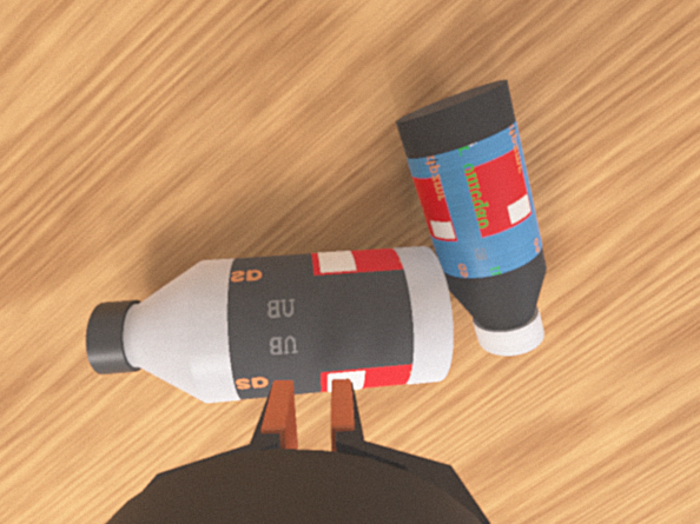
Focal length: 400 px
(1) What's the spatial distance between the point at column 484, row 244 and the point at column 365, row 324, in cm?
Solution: around 5.7cm
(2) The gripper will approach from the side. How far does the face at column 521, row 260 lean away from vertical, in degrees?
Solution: around 79 degrees
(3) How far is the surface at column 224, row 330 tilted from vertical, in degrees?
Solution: around 64 degrees
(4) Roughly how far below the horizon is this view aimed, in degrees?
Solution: around 69 degrees
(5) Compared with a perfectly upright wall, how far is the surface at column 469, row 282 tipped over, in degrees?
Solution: around 42 degrees
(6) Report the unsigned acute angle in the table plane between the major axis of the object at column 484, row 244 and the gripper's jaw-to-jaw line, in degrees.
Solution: around 71 degrees
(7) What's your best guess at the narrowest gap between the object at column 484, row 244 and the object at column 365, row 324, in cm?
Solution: around 0.4cm
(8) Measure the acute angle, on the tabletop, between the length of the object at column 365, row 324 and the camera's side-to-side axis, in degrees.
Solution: around 1 degree
